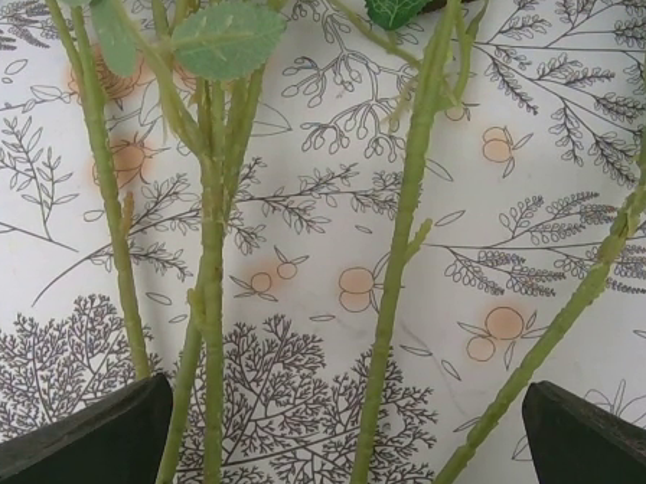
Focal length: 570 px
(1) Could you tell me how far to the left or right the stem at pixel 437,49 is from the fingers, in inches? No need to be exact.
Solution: 1 inch to the right, more or less.
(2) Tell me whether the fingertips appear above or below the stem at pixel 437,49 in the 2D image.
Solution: The fingertips appear below the stem at pixel 437,49 in the 2D image.
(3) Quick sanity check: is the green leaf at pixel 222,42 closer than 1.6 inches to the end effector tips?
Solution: no
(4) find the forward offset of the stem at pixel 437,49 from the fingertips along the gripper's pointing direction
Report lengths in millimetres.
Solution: 99 millimetres from the fingertips.
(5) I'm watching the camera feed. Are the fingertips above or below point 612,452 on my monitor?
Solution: In the photo, the fingertips are above point 612,452.
